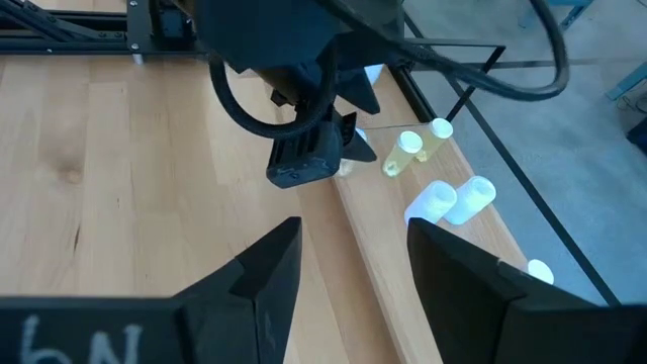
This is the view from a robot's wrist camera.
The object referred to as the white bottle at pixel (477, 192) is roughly 66 millimetres long.
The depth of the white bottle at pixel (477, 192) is 348 millimetres.
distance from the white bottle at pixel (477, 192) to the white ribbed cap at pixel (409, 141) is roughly 90 millimetres
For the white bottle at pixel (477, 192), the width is 34 millimetres.
